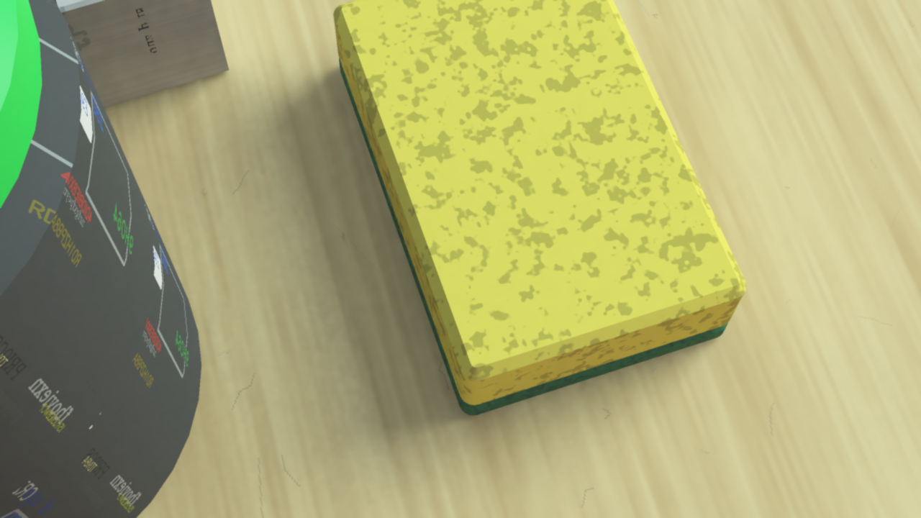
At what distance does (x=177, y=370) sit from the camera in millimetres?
250

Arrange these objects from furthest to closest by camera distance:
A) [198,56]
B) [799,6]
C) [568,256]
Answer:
[799,6] → [198,56] → [568,256]

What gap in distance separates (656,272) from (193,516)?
0.106 m

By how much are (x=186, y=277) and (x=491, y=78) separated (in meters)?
0.080

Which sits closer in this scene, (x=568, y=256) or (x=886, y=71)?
(x=568, y=256)

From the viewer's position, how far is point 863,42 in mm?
318

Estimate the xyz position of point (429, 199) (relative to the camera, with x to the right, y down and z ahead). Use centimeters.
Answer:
(-0.6, -1.2, 27.0)

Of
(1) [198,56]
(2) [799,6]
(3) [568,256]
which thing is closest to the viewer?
(3) [568,256]

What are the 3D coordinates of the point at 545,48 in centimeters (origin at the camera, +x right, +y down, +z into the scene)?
(1.8, -4.6, 28.6)

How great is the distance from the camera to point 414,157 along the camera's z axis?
275mm

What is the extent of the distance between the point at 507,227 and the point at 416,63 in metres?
0.044

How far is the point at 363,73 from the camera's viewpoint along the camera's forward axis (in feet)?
0.929

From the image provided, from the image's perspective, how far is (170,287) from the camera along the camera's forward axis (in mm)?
245

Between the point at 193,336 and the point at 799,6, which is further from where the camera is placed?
the point at 799,6

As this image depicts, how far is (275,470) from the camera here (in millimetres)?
272

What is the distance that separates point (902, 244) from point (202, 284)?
0.514 feet

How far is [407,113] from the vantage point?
0.279 m

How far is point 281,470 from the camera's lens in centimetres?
27.1

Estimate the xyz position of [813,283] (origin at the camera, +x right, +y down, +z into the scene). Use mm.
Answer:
(78, 5, 291)

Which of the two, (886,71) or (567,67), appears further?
(886,71)

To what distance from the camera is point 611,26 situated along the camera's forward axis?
28.9cm

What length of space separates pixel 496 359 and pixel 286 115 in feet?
0.288

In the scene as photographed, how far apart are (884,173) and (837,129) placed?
0.049 feet
